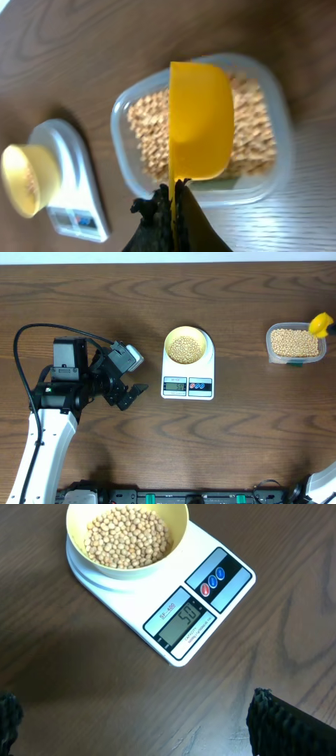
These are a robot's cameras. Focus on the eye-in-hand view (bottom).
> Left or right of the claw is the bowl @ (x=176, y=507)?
right
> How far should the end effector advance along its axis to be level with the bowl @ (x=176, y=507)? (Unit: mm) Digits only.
208
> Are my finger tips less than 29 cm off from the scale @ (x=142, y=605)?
Yes.
